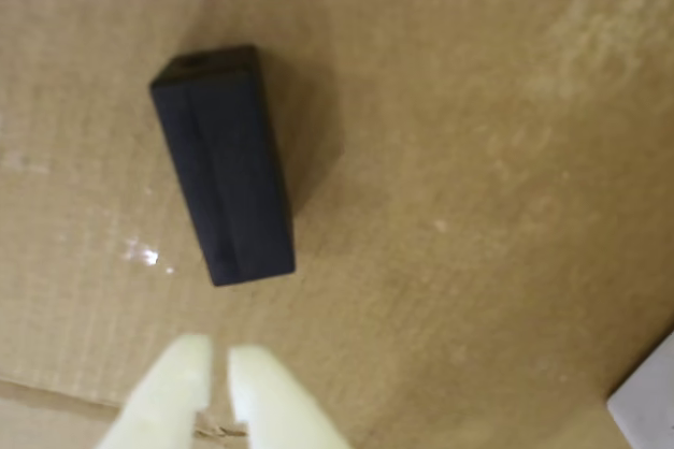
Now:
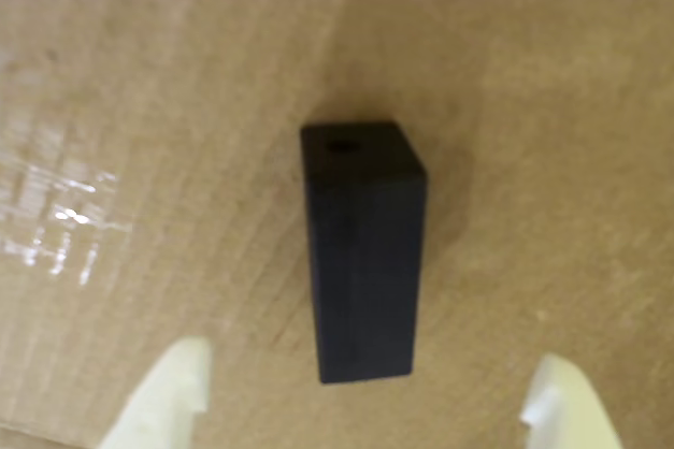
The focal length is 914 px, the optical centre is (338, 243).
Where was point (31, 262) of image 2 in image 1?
out of view
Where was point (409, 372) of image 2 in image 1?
[293, 270]
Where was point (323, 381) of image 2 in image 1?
[214, 284]
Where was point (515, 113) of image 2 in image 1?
[362, 26]
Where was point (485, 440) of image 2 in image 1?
[422, 360]
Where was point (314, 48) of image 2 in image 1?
out of view
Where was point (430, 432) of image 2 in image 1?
[366, 354]
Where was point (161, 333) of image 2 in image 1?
[96, 269]
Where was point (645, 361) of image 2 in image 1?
[556, 266]
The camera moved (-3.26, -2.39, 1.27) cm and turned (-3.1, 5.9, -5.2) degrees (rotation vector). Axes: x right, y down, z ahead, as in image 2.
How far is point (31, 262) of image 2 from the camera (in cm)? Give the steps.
Same point in image 1: out of view, so can't triangulate
Depth: about 14.1 cm
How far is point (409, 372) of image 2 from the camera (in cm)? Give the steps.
Same point in image 1: (293, 270)
Lens distortion: small
With the camera's turn undone = (293, 270) rotated by (3.1, -5.9, 5.2) degrees = (198, 212)
Disparity in x = 198 - 409 = -211 px
Pixels from centre = 198 - 338 = -140 px
Depth = (focal length * move right - pixels from centre * move ahead) / disparity = (914 * (-3.26) - (-140) * 1.27) / (-211) = (-2979.64 - (-177.8)) / (-211) = -2801.84 / (-211) = 13.3 cm
